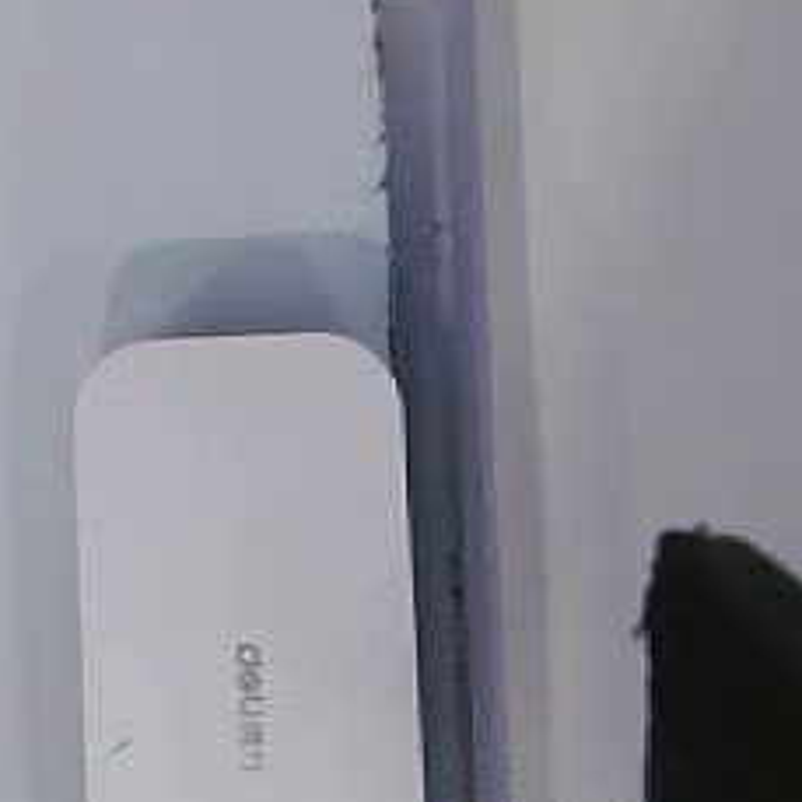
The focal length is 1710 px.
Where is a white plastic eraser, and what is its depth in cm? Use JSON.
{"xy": [246, 569], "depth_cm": 33.7}
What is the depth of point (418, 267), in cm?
35.1
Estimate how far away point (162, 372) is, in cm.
33.4
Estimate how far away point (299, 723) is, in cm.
33.6
